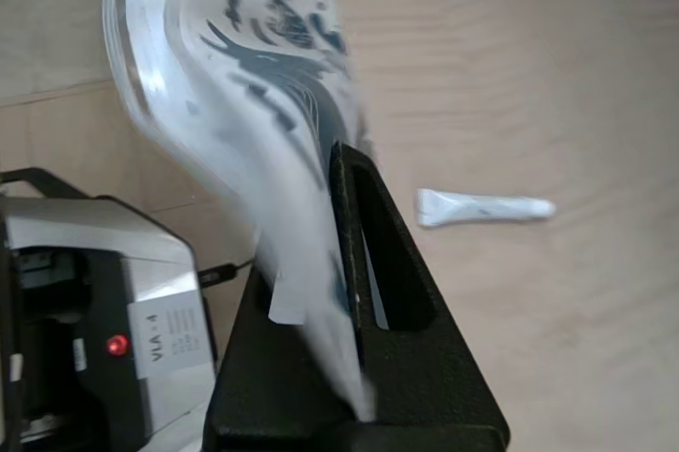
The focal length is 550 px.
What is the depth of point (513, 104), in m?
0.335
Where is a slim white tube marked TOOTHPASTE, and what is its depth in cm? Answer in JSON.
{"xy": [444, 208], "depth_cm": 29.4}
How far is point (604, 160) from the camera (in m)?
0.326
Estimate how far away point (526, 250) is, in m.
0.299
